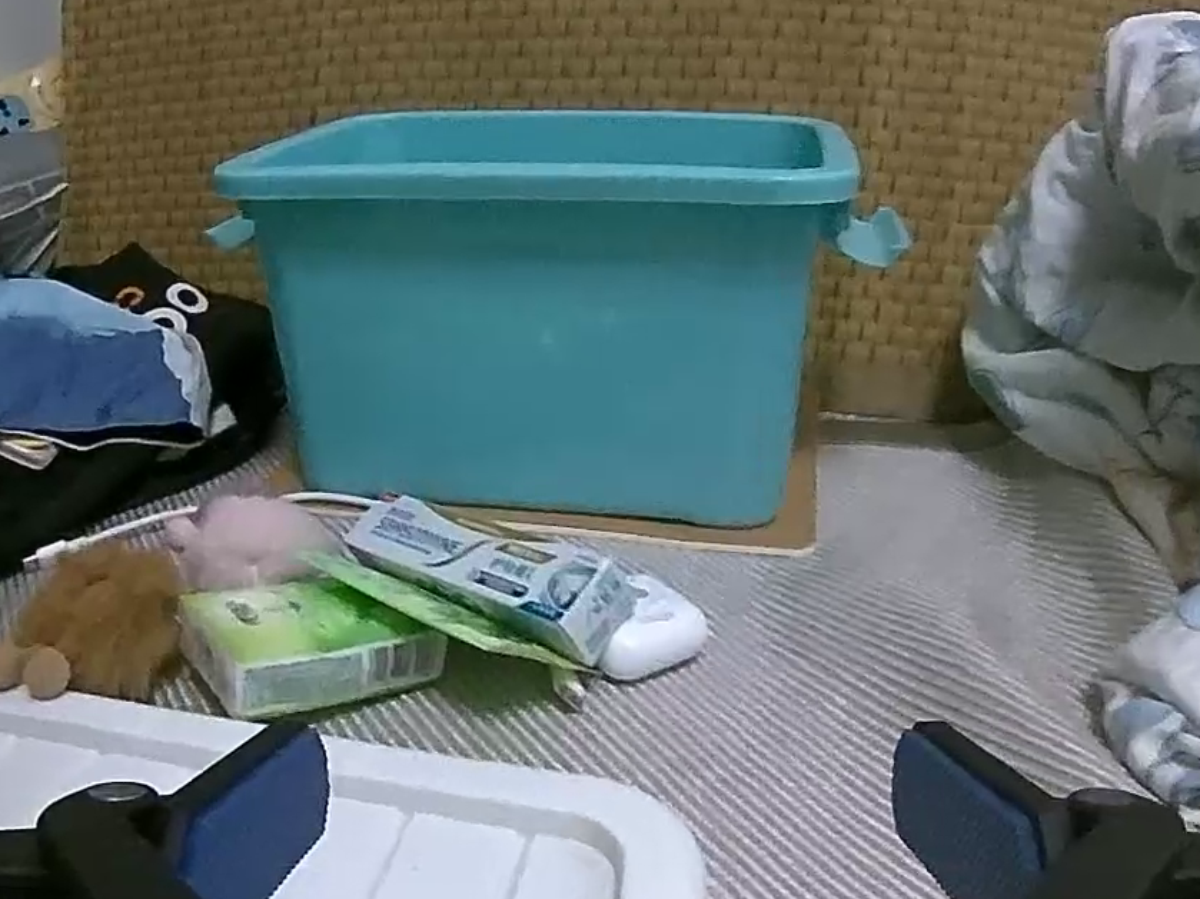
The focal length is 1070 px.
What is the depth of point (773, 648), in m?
0.369
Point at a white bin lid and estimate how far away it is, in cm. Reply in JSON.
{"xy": [462, 873], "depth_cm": 25.4}
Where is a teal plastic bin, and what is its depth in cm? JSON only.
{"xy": [548, 316], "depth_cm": 41.2}
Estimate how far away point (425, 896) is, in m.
0.246
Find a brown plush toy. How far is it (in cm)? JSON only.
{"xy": [97, 616], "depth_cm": 31.8}
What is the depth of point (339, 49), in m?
0.598
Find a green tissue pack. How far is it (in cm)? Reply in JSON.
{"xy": [312, 652], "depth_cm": 31.2}
